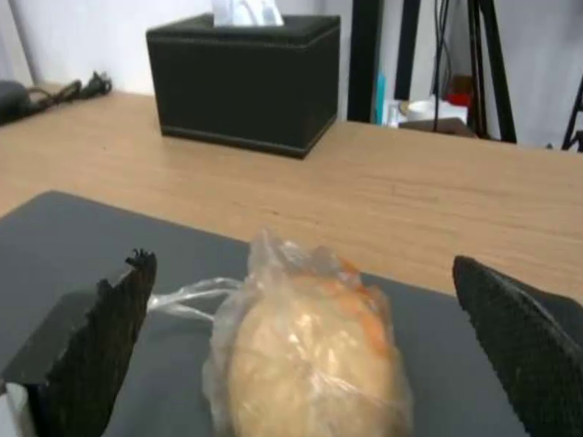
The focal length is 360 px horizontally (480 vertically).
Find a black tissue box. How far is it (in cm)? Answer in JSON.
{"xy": [243, 82], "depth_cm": 38.7}
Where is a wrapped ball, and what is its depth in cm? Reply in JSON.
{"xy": [308, 387], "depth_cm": 13.2}
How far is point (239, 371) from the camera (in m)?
0.140
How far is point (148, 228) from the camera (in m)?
0.301
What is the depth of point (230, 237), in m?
0.287
